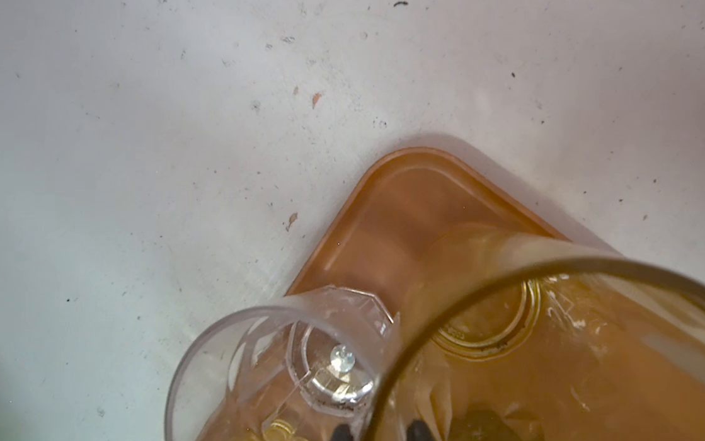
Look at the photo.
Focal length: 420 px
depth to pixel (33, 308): 0.279 metres.
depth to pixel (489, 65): 0.209 metres.
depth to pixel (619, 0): 0.195 metres.
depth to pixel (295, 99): 0.233 metres.
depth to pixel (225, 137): 0.244 metres.
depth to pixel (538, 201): 0.208 metres.
